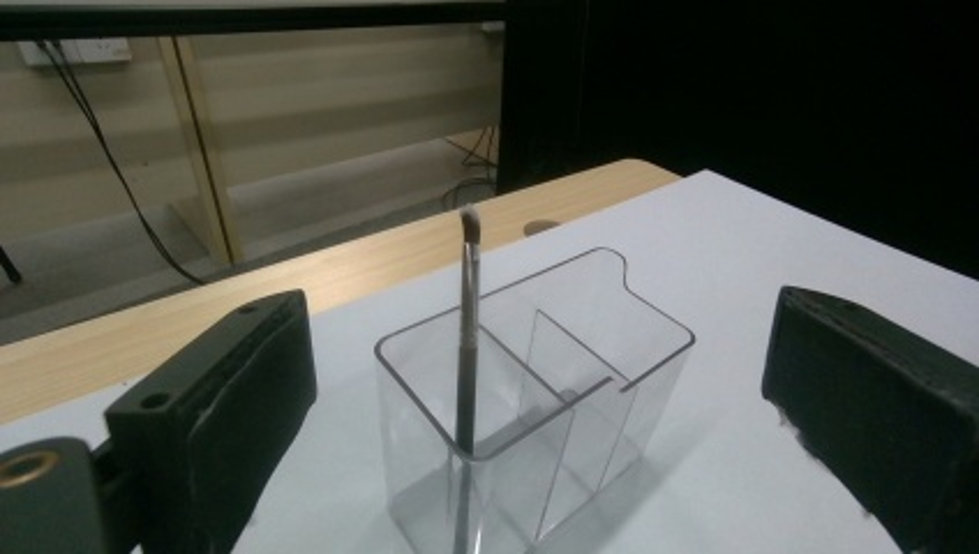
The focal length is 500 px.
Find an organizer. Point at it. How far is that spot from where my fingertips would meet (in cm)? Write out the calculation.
Where the fingertips would meet: pixel (532, 310), depth ≈ 11.4 cm
Organizer: pixel (583, 349), depth ≈ 21.5 cm
Forward = object depth - fingertip depth = 21.5 - 11.4 = 10.1 cm
Right of the fingertips ≈ 3.0 cm
Down from the fingertips ≈ 2.4 cm
Total distance = √(forward² + right² + down²) = √(10.1² + 3.0² + 2.4²) = 10.8 cm
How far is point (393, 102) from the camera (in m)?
1.544
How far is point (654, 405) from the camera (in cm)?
22.6
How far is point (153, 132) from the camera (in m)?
1.140
